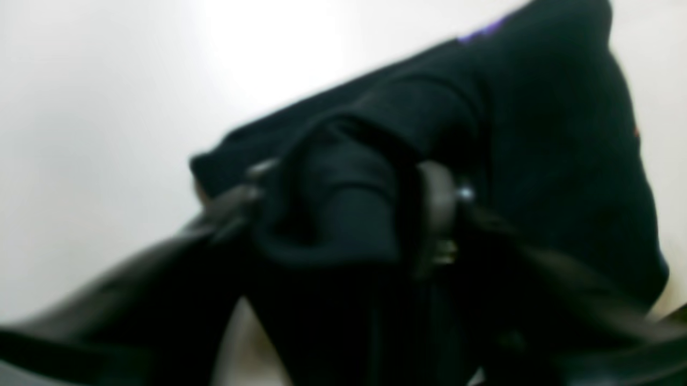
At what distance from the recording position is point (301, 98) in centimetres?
15.6

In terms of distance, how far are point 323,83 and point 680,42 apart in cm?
33.3

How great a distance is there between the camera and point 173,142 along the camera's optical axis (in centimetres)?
14.9

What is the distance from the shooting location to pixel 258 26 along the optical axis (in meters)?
0.162

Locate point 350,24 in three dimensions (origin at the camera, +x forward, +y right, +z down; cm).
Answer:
(17.6, 0.1, -10.4)

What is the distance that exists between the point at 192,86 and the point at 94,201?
0.242 feet

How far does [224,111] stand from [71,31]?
0.079 metres

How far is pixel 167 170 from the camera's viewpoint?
0.483 feet

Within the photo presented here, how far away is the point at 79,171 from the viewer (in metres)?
0.138

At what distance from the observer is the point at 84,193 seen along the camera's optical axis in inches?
5.42

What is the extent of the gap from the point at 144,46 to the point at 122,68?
0.015 m

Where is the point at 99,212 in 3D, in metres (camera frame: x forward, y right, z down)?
(0.139, -0.120, 0.008)

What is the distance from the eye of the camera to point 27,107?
133 mm

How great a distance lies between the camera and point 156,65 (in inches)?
5.82

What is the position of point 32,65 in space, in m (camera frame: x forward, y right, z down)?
(0.134, -0.150, -0.062)

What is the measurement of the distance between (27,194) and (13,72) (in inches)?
2.29

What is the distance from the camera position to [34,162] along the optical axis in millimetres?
133

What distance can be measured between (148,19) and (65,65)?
4.5cm
